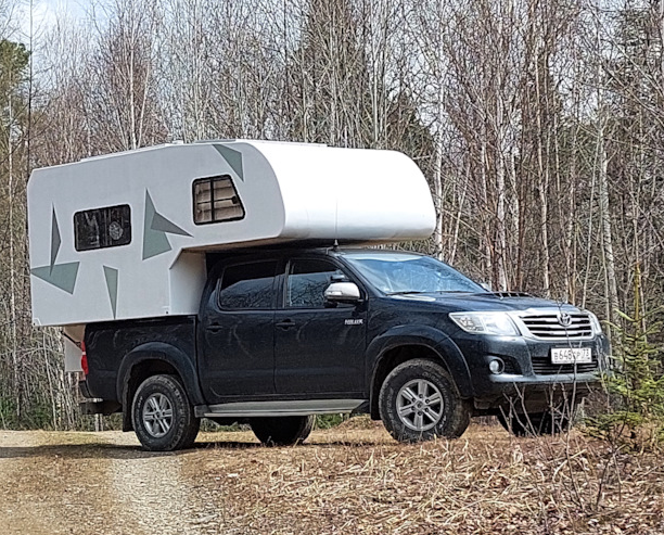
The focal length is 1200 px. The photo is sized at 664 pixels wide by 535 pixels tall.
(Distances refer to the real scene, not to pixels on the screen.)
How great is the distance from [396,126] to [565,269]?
16.0 ft

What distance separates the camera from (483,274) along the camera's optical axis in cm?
2333

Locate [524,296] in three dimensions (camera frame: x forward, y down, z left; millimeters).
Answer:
(11537, 280, -1831)

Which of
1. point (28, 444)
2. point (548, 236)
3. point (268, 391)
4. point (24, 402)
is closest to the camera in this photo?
point (268, 391)

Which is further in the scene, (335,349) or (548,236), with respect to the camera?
(548,236)

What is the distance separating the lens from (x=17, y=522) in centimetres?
839

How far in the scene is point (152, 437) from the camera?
1313 centimetres

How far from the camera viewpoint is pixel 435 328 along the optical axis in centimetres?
1084

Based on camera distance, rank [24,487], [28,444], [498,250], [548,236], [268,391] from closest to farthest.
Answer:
1. [24,487]
2. [268,391]
3. [28,444]
4. [498,250]
5. [548,236]

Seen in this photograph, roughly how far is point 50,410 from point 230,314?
19.6 m

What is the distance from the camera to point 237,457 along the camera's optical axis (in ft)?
37.4

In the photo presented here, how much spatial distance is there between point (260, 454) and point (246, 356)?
1.16 metres

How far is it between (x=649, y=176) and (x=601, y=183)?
42.3 inches

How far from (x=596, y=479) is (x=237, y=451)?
4919mm

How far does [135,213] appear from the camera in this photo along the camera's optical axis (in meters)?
13.2

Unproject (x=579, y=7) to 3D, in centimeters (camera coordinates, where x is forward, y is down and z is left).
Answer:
(2441, -519, -494)

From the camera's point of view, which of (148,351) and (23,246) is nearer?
(148,351)

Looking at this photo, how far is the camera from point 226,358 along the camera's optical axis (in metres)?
12.4

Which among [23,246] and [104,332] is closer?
[104,332]

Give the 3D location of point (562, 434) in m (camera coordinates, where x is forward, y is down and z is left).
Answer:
(9.74, 1.35, -1.86)

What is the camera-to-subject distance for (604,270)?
90.6ft

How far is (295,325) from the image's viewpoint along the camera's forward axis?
468 inches

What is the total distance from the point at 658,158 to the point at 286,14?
9.32m
